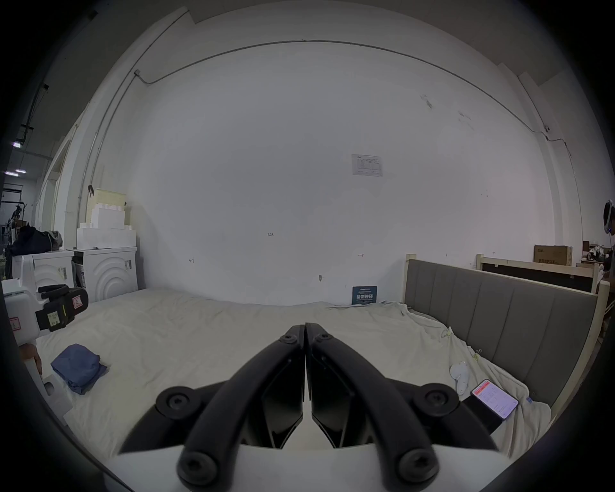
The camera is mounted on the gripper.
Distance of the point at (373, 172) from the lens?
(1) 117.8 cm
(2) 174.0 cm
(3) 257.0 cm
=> 1
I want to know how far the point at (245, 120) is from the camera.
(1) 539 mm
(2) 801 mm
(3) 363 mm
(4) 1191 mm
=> 4
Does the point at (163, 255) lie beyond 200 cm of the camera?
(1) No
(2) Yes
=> 1
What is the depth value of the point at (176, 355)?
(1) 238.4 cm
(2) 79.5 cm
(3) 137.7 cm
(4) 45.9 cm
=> 4
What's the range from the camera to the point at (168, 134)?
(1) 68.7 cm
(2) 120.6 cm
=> 2
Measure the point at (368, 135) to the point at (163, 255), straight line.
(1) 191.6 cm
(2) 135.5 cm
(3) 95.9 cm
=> 1
